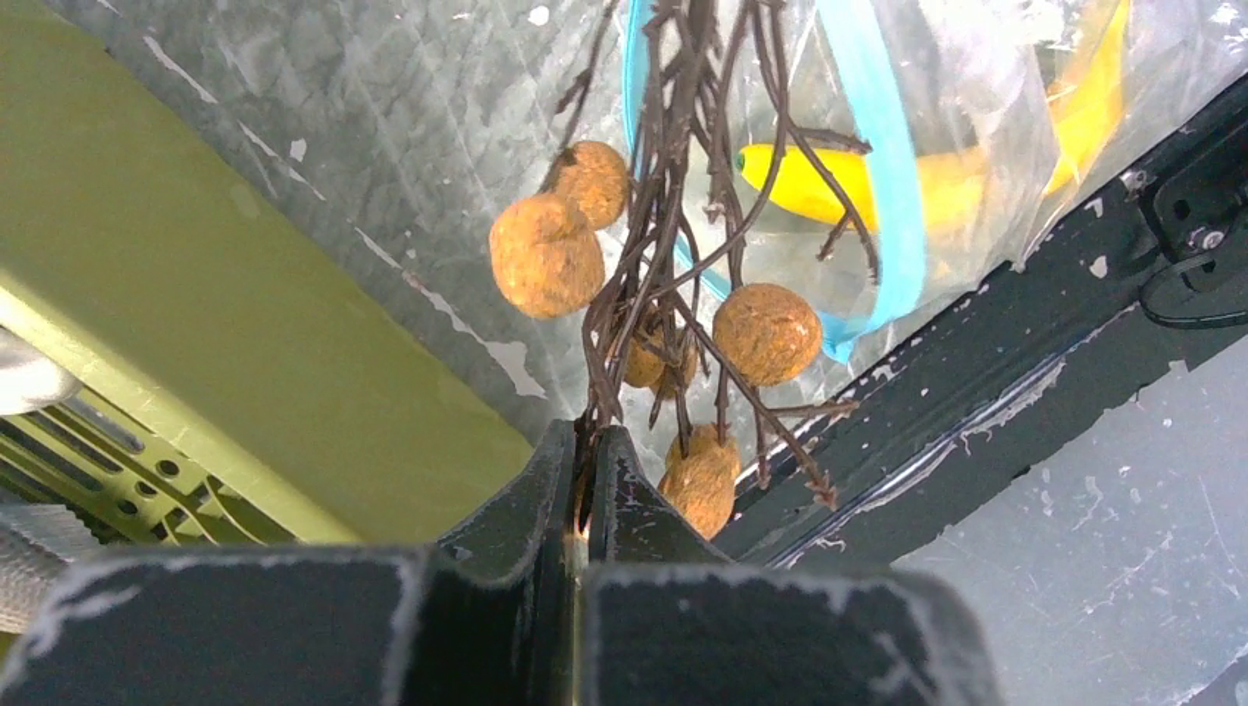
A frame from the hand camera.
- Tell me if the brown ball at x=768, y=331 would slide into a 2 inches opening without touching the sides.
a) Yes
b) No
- a)
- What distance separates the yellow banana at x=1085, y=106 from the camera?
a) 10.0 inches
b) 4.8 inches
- a)
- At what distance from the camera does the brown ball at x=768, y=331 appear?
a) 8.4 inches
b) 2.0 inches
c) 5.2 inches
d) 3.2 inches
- c)
